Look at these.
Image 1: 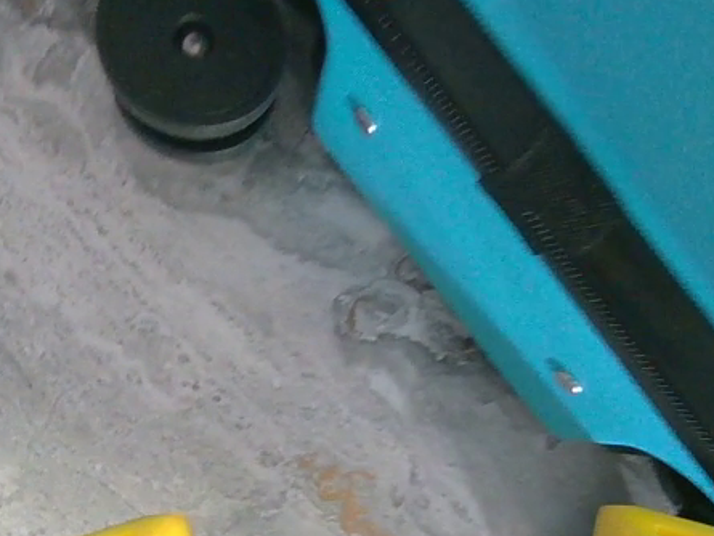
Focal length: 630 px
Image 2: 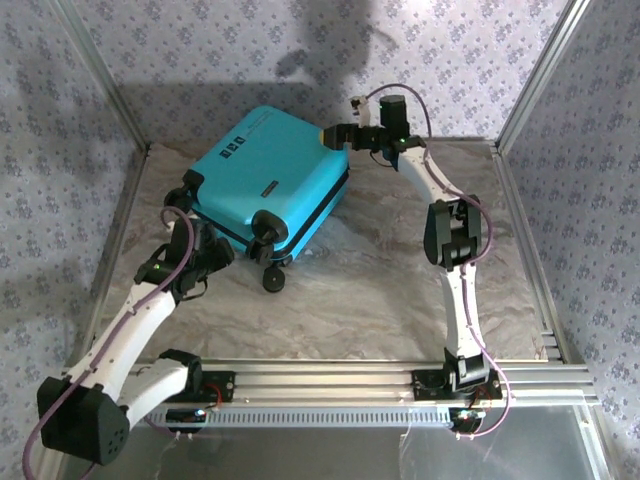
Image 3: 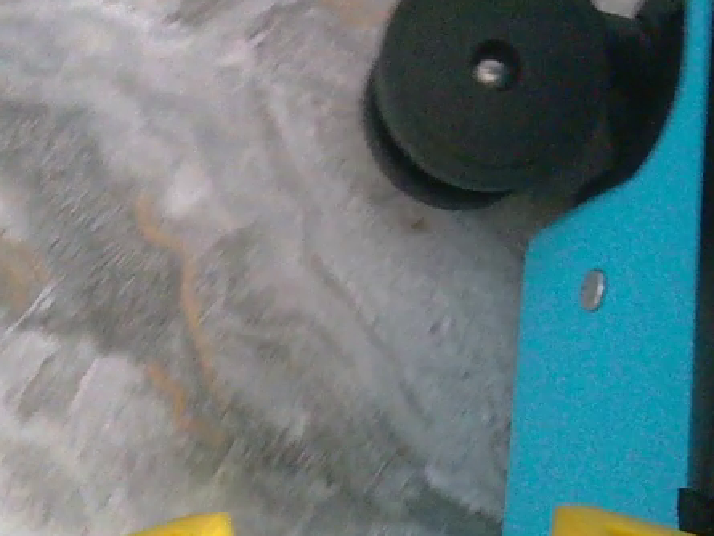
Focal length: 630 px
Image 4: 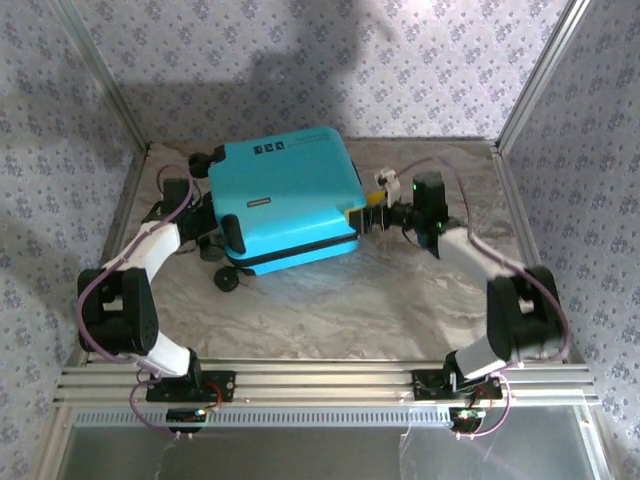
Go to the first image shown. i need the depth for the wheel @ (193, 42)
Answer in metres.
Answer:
The camera is separated from the wheel @ (193, 42) by 0.203 m.
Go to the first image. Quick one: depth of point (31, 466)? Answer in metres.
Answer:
The camera is separated from point (31, 466) by 0.200 m.
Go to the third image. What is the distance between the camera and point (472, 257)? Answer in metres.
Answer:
Measured from the camera, point (472, 257) is 0.191 m away.
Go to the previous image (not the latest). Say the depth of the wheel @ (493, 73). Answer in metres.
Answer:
The camera is separated from the wheel @ (493, 73) by 0.160 m.
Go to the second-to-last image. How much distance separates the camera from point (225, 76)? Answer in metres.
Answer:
The z-distance from the camera to point (225, 76) is 0.187 m.
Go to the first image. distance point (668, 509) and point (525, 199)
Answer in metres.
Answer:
A straight line from point (668, 509) to point (525, 199) would be 0.175 m long.
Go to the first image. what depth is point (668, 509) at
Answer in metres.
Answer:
From the lens, point (668, 509) is about 0.240 m away.
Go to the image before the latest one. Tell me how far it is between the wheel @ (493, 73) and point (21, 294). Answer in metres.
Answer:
The wheel @ (493, 73) and point (21, 294) sit about 0.134 m from each other.
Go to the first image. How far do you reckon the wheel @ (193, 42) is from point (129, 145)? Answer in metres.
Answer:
The Euclidean distance from the wheel @ (193, 42) to point (129, 145) measures 0.049 m.
